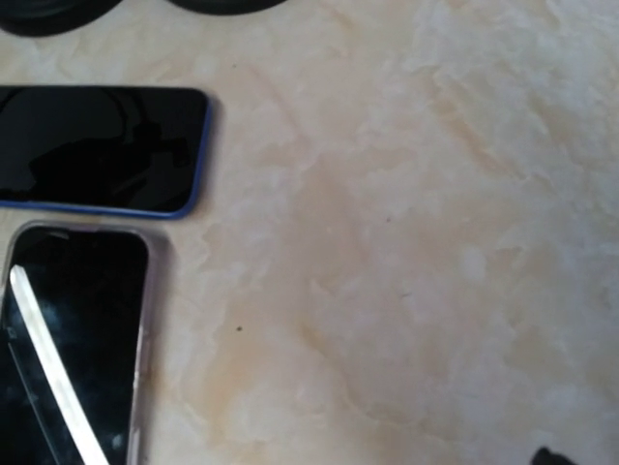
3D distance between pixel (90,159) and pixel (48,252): 51 mm
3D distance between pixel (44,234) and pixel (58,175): 32 mm
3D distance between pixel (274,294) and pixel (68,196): 112 mm
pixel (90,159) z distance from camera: 234 mm
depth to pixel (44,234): 219 mm
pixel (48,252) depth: 216 mm
